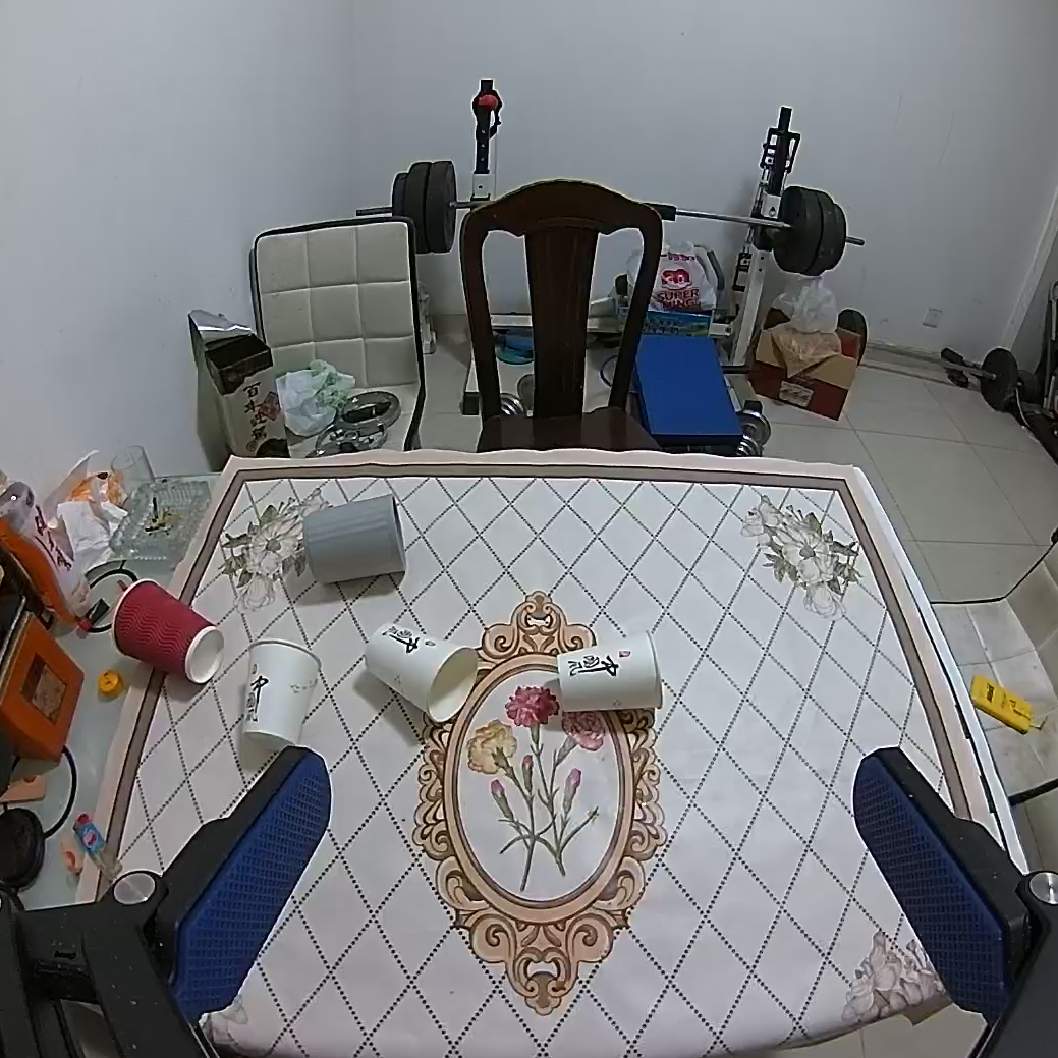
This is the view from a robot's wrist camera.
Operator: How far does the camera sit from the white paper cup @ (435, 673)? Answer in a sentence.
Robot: The depth of the white paper cup @ (435, 673) is 510 mm.
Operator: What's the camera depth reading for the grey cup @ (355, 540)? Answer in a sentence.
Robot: The camera sees the grey cup @ (355, 540) at a depth of 602 mm.
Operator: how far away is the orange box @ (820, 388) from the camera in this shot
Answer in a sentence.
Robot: The orange box @ (820, 388) has a depth from the camera of 2134 mm.
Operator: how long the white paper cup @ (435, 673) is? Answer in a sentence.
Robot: Tip to tip, the white paper cup @ (435, 673) measures about 104 mm.
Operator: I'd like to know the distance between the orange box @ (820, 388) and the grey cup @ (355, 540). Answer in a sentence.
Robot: A straight line from the orange box @ (820, 388) to the grey cup @ (355, 540) would be 1980 mm long.
